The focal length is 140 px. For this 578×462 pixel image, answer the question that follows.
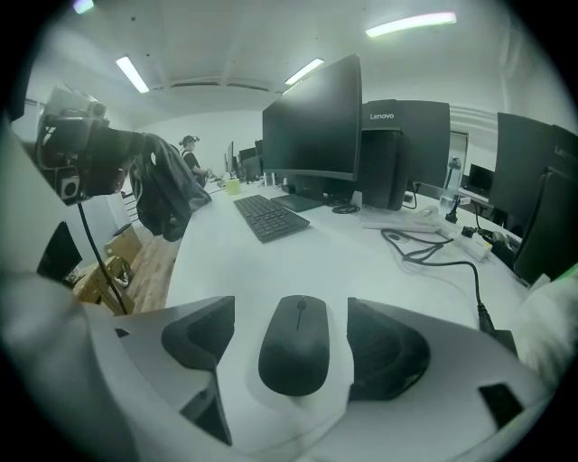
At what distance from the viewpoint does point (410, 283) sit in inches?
6.48

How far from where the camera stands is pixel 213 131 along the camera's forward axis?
280.8cm

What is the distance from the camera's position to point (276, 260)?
246 millimetres

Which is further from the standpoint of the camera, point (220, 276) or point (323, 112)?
point (323, 112)

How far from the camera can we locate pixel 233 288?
0.629ft

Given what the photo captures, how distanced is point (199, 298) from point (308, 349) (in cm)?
17.3

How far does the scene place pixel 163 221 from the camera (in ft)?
3.607

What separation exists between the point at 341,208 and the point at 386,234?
190mm

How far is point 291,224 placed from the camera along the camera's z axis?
0.331 meters

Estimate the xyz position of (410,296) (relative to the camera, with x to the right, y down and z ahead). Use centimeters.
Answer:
(17.4, 9.3, 14.6)

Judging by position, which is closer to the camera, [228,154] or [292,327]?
[292,327]

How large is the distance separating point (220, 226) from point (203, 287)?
0.237 m

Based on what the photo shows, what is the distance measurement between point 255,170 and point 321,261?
4.538 ft

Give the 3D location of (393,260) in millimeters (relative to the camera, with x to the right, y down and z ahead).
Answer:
(194, 54, 216)

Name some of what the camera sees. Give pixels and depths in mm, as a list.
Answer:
- mouse [295,357]: 89 mm

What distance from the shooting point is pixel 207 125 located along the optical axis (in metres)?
2.680

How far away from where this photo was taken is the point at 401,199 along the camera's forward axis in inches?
13.89

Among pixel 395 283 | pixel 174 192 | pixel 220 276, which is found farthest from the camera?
pixel 174 192
